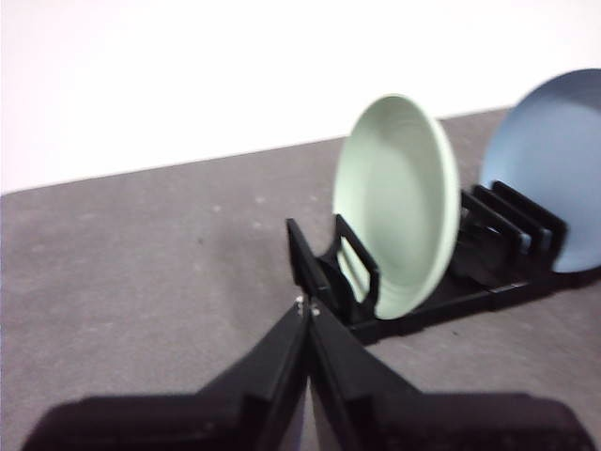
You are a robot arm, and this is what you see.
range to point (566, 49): 86.6 cm
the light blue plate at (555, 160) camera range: 46.3 cm
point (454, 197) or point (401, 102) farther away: point (401, 102)
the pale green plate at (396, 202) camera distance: 40.3 cm
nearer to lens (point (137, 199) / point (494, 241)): point (494, 241)
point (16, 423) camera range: 33.9 cm
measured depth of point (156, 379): 36.7 cm
